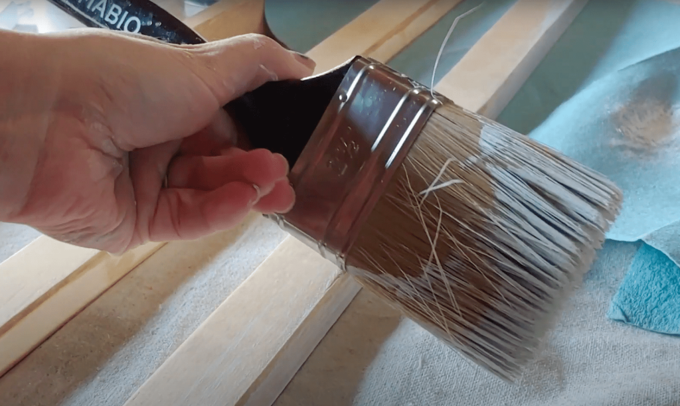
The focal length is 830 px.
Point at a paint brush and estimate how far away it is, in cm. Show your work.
Pixel: (433, 205)
Endpoints: (254, 91), (572, 290)
Span in pixels = sqrt((572 - 254)**2 + (290 - 91)**2) = 375 px
Real span ~ 15.0 cm
Distance = focal length * real span / span in pixels = 830 * 15.0 / 375 = 33.2 cm
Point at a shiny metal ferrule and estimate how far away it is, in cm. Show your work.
Pixel: (355, 154)
Endpoints: (308, 244), (398, 73)
Span in pixels = sqrt((398 - 308)**2 + (244 - 73)**2) = 193 px
Real span ~ 7.8 cm
Distance = focal length * real span / span in pixels = 830 * 7.8 / 193 = 33.5 cm
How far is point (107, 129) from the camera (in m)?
0.350
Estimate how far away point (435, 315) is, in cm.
33.7
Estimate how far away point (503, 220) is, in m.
0.325
